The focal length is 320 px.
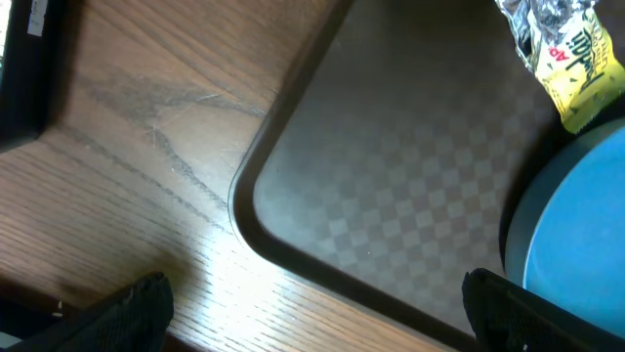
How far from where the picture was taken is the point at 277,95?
21.0 centimetres

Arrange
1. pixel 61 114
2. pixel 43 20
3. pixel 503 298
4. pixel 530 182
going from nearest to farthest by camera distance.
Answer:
pixel 503 298
pixel 43 20
pixel 61 114
pixel 530 182

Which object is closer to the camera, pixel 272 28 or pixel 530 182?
pixel 272 28

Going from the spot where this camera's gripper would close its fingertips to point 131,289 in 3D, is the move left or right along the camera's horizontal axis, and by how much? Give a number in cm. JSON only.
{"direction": "left", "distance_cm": 4.5}

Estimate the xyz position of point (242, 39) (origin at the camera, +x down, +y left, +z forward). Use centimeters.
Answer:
(-8.8, 4.6, 20.2)

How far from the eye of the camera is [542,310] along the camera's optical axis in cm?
6.7

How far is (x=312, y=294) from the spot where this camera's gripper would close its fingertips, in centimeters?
15.8

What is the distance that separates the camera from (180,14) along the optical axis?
0.644 ft

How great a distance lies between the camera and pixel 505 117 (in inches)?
8.77

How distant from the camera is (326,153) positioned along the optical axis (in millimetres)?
218

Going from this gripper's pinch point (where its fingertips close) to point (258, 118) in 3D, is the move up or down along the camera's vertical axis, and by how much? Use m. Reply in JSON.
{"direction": "up", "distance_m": 0.072}

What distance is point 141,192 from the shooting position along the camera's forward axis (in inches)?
8.57

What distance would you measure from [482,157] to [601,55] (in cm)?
10.0

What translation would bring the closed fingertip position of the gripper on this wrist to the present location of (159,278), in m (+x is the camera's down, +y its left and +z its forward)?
(-0.004, 0.044, -0.004)

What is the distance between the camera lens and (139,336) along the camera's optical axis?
8.1cm

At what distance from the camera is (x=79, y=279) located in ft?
0.748

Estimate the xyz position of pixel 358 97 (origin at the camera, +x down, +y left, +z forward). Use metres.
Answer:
(-0.053, -0.029, 0.211)

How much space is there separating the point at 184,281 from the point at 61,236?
9.0 cm

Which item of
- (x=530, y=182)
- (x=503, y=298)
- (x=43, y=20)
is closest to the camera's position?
(x=503, y=298)

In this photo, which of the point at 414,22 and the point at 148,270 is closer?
the point at 414,22

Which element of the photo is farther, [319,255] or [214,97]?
[319,255]

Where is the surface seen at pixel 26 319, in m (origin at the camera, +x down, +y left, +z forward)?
(0.101, 0.204, 0.222)

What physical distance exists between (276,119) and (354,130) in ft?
0.174

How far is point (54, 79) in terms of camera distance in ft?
0.652

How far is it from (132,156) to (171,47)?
7.7cm

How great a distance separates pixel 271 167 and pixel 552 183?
0.607ft

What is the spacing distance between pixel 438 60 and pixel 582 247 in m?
0.190
